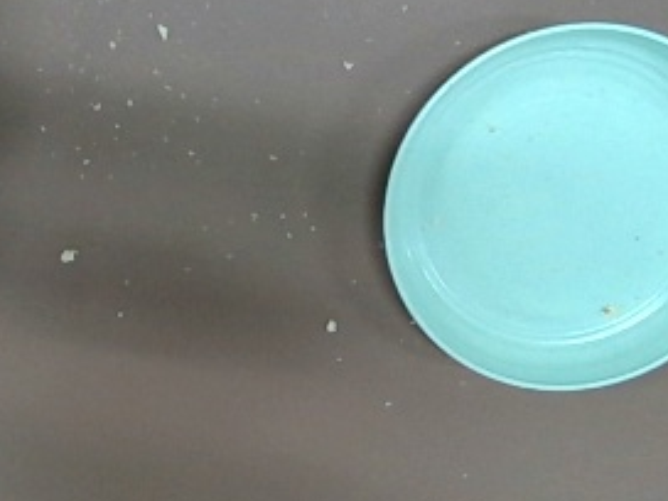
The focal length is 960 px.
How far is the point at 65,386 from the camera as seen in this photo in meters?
0.538

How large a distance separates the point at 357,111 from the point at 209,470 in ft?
0.744

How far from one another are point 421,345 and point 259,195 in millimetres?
126

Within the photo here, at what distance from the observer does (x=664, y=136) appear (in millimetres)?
519

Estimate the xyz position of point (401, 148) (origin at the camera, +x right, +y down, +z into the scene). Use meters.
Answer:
(0.034, -0.053, 0.498)

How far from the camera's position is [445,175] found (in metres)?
0.514

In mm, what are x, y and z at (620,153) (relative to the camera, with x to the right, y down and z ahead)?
(149, -52, 520)

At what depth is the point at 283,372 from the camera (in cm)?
54.8

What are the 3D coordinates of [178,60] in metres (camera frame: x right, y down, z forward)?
(-0.081, -0.099, 0.485)

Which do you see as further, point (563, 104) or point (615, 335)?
point (615, 335)

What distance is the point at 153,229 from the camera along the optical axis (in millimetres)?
514

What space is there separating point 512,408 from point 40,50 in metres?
0.332

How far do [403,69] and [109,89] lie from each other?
155mm

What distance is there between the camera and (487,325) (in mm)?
543

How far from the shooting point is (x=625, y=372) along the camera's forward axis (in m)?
0.552

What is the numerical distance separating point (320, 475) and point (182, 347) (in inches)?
4.46

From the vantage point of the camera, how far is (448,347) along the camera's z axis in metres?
0.533

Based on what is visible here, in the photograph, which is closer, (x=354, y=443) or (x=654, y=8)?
(x=654, y=8)

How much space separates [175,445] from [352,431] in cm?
10.3

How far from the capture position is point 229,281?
528 millimetres

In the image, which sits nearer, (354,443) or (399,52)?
(399,52)
